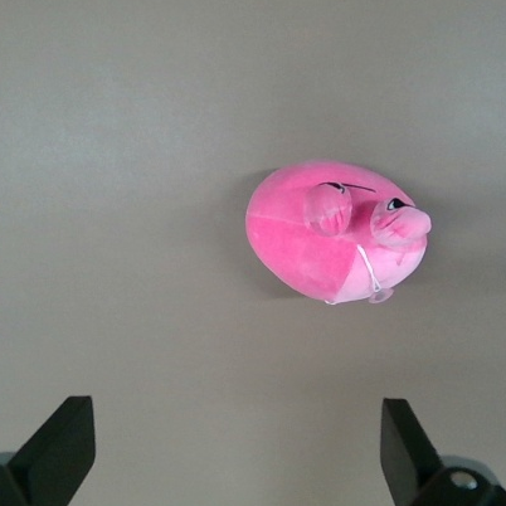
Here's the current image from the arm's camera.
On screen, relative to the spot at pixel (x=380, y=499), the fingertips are higher.
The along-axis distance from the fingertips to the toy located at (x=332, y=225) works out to 0.249 m.
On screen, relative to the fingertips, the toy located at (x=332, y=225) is higher.
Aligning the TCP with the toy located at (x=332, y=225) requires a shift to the right.
